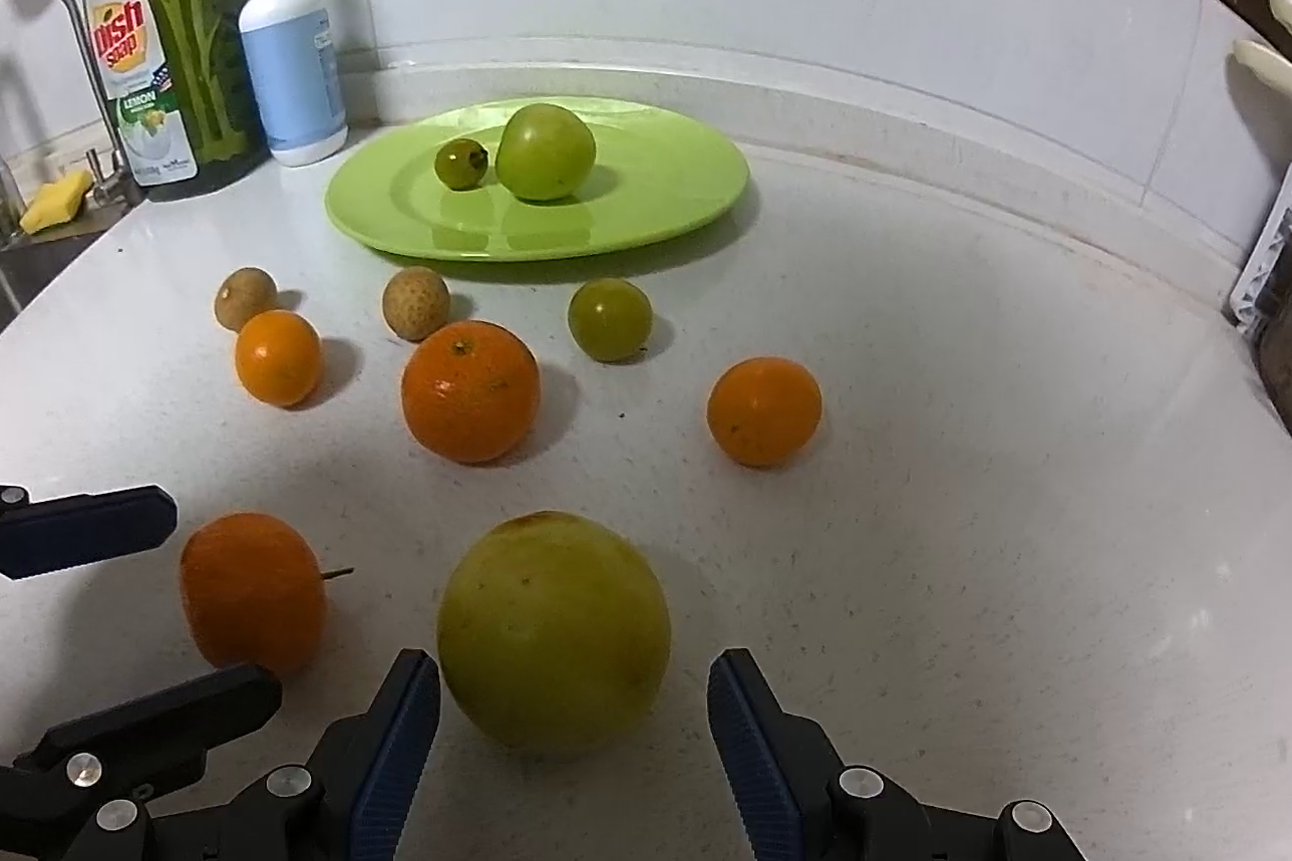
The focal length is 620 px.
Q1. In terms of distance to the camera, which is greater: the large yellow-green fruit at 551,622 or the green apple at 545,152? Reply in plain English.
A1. Farther: the green apple

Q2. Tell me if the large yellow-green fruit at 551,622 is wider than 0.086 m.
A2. No.

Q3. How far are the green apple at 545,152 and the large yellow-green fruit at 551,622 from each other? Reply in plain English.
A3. The distance is about 0.232 m.

